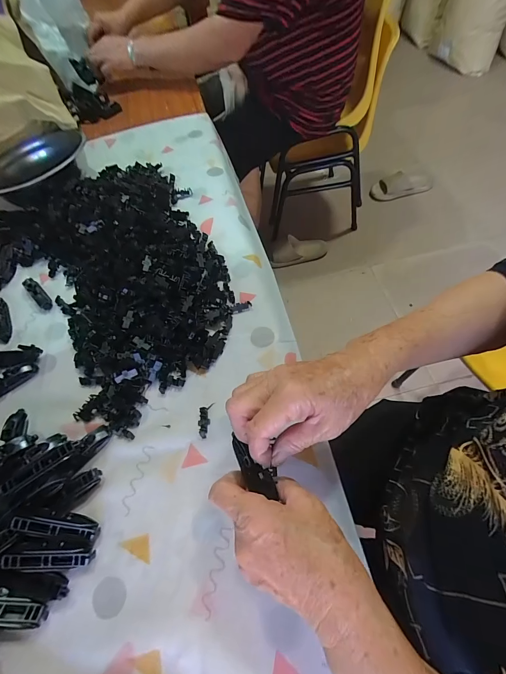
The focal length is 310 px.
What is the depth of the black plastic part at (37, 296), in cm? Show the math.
Edge pixels: (26, 279), (50, 310)
Real size ≈ 6.2 cm
Size in the image = √((50 - 26)² + (310 - 279)²) = 39 px
Distance from the camera = focal length × real size / size in the image = 310 × 6.2 / 39 = 49.3 cm
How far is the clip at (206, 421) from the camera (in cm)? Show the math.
Edge pixels: (211, 403), (205, 438)
Real size ≈ 4.1 cm
Size in the image = √((211 - 205)² + (438 - 403)²) = 36 px
Distance from the camera = focal length × real size / size in the image = 310 × 4.1 / 36 = 35.3 cm
